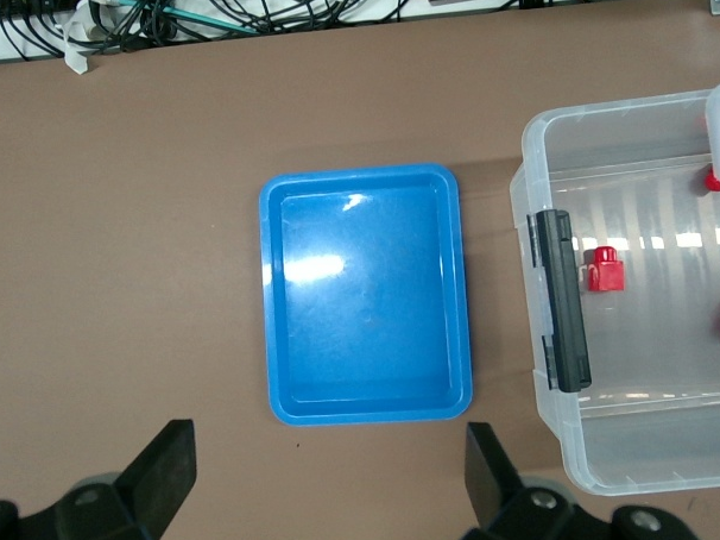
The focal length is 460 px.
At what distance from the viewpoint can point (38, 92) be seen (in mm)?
671

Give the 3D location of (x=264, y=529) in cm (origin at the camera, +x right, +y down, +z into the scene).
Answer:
(-13.0, 35.3, 61.7)

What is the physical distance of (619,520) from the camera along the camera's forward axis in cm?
9.5

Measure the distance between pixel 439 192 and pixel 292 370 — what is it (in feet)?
1.024

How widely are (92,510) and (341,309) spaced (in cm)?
53.1

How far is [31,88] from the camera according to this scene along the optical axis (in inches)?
26.45

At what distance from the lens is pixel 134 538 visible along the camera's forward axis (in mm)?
83

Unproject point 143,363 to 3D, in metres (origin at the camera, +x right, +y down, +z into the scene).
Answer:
(-0.303, 0.131, 0.639)

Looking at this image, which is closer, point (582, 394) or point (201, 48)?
point (582, 394)

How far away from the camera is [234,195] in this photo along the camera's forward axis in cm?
64.7

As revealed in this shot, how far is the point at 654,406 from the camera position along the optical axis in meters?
0.598

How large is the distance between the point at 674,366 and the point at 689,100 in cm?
34.1

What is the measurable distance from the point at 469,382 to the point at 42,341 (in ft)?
1.965

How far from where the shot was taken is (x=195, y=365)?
2.084 ft

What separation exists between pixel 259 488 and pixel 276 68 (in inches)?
23.04

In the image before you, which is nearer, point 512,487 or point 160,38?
point 512,487

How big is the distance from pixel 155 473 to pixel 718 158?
600 mm

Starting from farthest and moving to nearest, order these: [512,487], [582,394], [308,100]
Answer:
[308,100] → [582,394] → [512,487]

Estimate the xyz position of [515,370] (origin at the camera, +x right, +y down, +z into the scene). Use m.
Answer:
(0.207, 0.134, 0.613)

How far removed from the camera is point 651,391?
0.600 m

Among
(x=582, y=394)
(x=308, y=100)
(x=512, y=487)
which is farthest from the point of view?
(x=308, y=100)

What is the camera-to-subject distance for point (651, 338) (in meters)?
0.605

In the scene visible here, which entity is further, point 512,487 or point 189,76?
point 189,76
